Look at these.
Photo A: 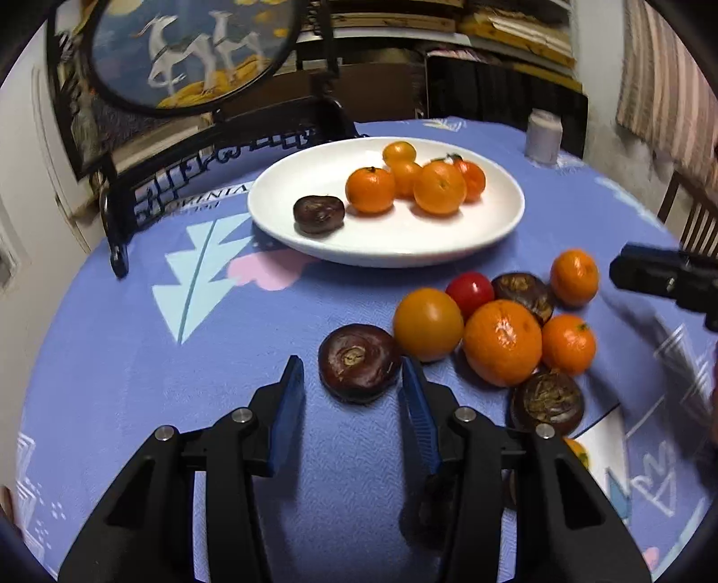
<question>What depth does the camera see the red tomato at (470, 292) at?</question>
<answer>The red tomato at (470, 292) has a depth from the camera of 146 mm.</answer>
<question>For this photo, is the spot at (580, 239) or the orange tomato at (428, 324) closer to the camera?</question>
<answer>The nearer to the camera, of the spot at (580, 239) and the orange tomato at (428, 324), is the orange tomato at (428, 324).</answer>
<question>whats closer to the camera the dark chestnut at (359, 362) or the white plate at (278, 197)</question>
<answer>Weighing the dark chestnut at (359, 362) against the white plate at (278, 197) for camera distance, the nearer is the dark chestnut.</answer>
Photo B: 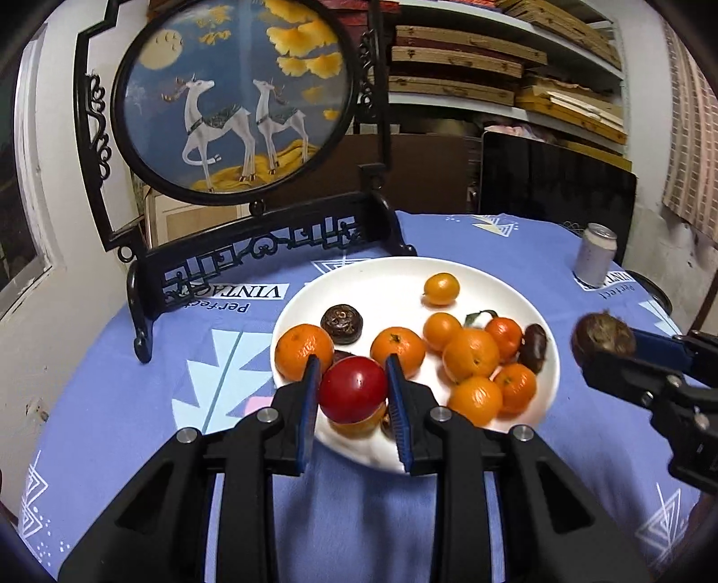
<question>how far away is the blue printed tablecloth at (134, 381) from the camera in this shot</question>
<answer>The blue printed tablecloth at (134, 381) has a depth from the camera of 216 mm.</answer>
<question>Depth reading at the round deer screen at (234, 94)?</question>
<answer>The round deer screen at (234, 94) has a depth from the camera of 229 mm.</answer>
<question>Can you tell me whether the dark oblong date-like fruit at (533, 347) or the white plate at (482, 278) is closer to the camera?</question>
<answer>Comparing the dark oblong date-like fruit at (533, 347) and the white plate at (482, 278), the smaller distance from the camera belongs to the dark oblong date-like fruit.</answer>
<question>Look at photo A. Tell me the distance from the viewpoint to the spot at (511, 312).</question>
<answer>The spot at (511, 312) sits 119 mm from the camera.</answer>
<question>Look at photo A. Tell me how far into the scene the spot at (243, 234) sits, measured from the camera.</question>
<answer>The z-distance from the camera to the spot at (243, 234) is 244 mm.</answer>
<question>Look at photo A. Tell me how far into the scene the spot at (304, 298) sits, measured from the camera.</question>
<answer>The estimated depth of the spot at (304, 298) from the camera is 183 mm.</answer>
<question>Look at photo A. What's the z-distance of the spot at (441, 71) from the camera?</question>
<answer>The z-distance from the camera to the spot at (441, 71) is 1885 mm.</answer>
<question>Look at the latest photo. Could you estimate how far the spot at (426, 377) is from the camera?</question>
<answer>The scene depth at the spot at (426, 377) is 221 mm.</answer>
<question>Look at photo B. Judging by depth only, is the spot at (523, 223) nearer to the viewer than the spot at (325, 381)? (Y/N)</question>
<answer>N</answer>
